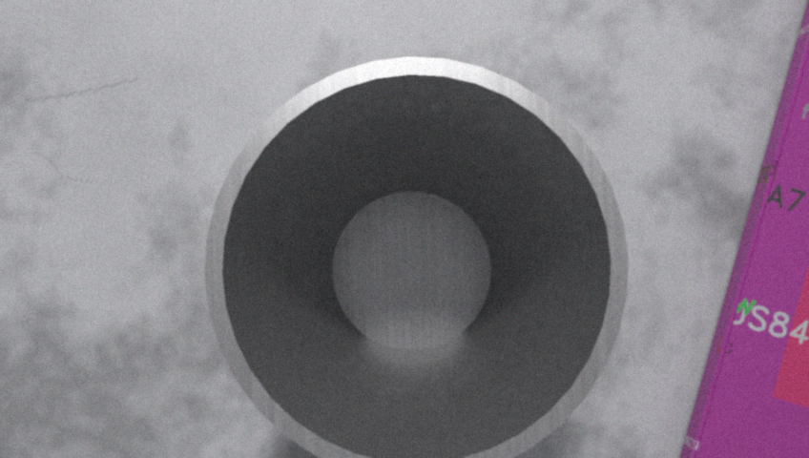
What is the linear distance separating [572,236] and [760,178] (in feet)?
0.349

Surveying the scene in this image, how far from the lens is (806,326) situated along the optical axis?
247mm

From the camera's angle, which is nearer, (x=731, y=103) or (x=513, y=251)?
(x=513, y=251)

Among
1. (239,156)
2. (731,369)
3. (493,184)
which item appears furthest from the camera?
(731,369)

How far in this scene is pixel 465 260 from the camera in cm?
25.6

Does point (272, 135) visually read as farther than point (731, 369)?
No

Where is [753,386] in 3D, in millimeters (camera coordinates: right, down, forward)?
(94, 43, 246)

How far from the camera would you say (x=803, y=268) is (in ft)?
0.813

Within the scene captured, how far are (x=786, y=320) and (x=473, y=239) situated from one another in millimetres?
88

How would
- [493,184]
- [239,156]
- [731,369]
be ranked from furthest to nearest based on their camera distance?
[731,369] → [493,184] → [239,156]

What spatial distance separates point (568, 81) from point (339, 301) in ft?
0.300

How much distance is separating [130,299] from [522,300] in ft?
0.378

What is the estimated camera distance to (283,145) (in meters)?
0.164

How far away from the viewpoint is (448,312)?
0.255 metres

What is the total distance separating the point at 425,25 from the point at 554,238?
0.329ft

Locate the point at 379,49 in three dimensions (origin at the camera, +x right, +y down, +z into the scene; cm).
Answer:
(-0.7, -5.2, 26.3)

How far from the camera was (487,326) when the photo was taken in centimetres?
23.6

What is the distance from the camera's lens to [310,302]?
220mm

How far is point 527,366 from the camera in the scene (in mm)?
183

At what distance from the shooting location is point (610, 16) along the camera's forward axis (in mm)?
264

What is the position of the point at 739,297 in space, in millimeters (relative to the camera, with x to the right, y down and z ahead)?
(91, 19, 248)

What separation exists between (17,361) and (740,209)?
21.1 centimetres
